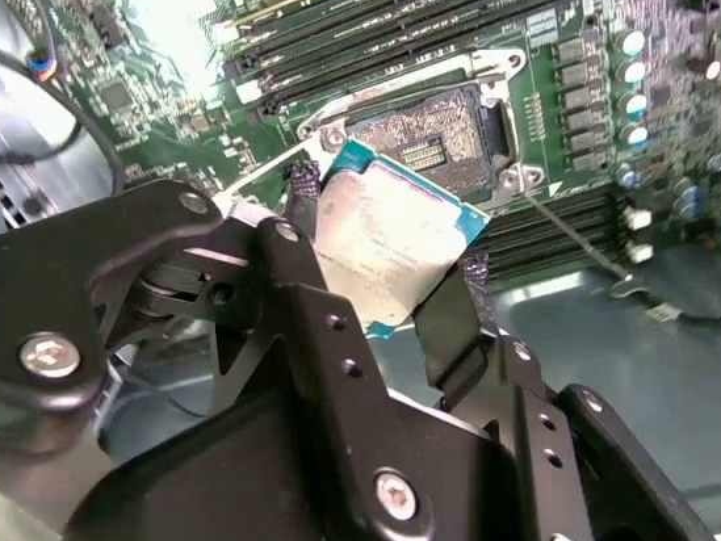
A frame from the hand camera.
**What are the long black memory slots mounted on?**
The green circuit board

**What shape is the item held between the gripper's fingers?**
Flat and roughly square

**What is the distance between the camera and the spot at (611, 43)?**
Around 8.6 inches.

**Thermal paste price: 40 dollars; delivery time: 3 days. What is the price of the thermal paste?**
40 dollars

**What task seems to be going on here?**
Installing or removing a computer processor

